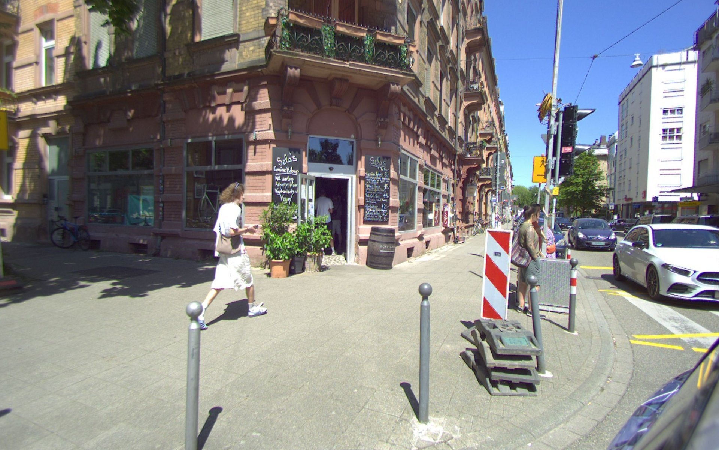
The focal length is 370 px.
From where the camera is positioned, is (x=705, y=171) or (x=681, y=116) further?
(x=681, y=116)

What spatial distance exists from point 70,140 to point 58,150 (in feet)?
2.24

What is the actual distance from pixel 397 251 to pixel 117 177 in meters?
8.23

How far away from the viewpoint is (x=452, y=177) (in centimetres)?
1892

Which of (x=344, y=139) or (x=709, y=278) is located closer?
(x=709, y=278)

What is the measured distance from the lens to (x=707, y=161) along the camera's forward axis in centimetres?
2806

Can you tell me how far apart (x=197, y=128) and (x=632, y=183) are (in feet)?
184

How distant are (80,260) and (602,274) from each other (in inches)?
538

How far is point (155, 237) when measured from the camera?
974 cm

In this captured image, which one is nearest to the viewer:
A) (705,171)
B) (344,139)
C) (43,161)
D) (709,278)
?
(709,278)

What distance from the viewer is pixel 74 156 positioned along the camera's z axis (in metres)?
11.5

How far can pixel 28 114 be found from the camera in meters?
12.3

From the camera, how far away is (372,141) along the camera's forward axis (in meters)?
9.27

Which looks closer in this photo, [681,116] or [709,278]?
[709,278]

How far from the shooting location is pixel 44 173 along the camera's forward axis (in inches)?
490

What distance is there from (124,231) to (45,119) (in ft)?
17.1

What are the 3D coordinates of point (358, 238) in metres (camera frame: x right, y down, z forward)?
(0.11, 0.42, 9.16)

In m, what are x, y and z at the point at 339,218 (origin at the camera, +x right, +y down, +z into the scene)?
(-0.39, -0.06, 9.32)

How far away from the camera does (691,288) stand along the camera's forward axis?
6286 millimetres

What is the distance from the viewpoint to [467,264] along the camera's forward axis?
10.6 metres

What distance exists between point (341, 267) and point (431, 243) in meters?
6.83

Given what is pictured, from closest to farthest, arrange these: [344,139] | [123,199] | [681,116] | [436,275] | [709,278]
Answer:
[709,278], [436,275], [344,139], [123,199], [681,116]

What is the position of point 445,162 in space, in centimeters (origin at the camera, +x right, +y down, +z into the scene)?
(422, -260, 1740)
